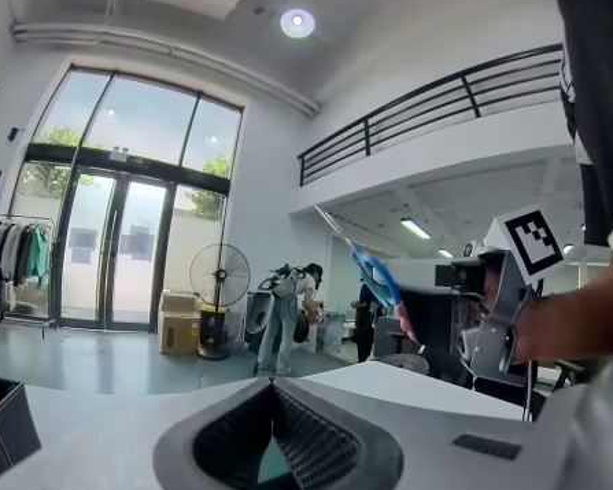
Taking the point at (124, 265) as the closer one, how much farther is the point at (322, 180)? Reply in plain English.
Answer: Looks like 1.31 m.
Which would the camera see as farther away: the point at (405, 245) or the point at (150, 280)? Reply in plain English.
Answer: Probably the point at (405, 245).
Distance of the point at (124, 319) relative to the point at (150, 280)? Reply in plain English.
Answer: About 0.76 m.
